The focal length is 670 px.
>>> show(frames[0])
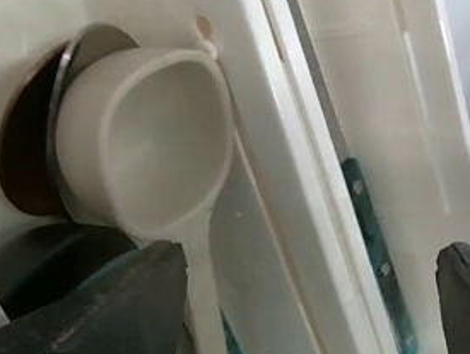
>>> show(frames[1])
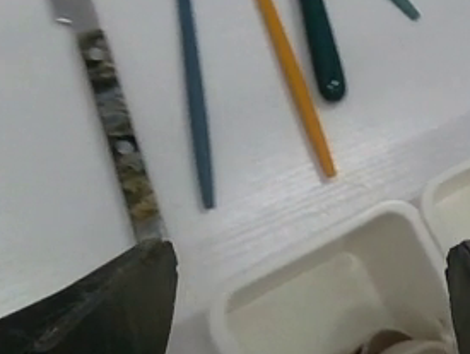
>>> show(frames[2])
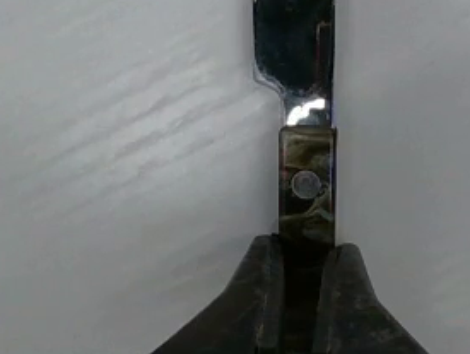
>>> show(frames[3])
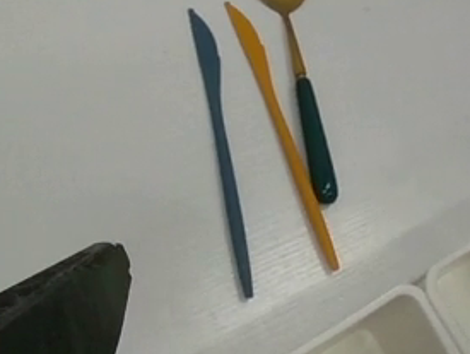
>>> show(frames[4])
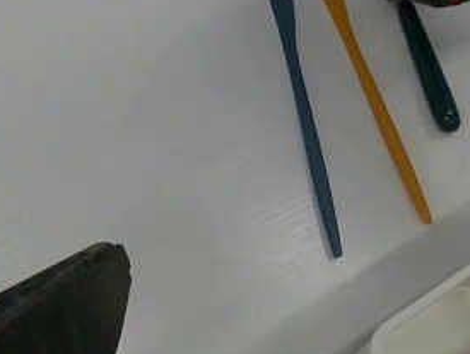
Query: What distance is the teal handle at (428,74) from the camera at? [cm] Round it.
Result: 38 centimeters
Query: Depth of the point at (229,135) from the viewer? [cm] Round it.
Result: 36 centimeters
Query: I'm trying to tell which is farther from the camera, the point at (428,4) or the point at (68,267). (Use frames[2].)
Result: The point at (68,267)
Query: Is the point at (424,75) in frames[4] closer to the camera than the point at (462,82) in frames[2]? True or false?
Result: False
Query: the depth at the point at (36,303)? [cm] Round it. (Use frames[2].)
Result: 17 centimeters
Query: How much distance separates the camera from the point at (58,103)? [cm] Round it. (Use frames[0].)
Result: 16 centimeters
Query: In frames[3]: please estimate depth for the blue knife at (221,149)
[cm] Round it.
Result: 40 centimeters
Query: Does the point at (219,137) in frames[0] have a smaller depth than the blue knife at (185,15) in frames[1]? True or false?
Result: True
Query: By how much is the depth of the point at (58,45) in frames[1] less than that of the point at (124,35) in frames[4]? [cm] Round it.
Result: 5 centimeters
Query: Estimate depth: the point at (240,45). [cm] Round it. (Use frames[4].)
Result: 38 centimeters
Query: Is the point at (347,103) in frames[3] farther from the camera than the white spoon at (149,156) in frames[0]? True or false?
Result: True
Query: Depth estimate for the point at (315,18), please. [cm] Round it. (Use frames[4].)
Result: 39 centimeters
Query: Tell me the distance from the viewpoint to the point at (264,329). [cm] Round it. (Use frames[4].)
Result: 33 centimeters
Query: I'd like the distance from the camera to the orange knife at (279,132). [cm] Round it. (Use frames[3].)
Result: 42 centimeters
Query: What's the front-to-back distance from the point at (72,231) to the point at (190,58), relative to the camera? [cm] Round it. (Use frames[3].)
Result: 6 centimeters
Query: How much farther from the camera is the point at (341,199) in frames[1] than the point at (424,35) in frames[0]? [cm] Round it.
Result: 9 centimeters
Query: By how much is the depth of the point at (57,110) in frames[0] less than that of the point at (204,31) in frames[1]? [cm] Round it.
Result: 18 centimeters
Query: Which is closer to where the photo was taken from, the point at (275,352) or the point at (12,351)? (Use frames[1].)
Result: The point at (12,351)
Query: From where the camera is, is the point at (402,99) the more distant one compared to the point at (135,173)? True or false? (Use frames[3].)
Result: True
